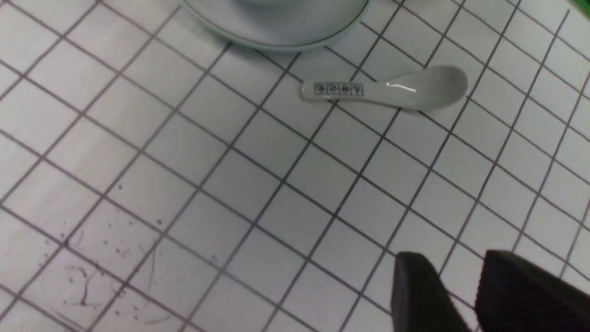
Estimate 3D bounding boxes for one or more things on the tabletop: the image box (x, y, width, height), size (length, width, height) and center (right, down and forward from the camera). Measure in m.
- white ceramic spoon: [301, 65, 166, 46], [0.131, 0.034, 0.028], [0.072, -0.059, 0.338] m

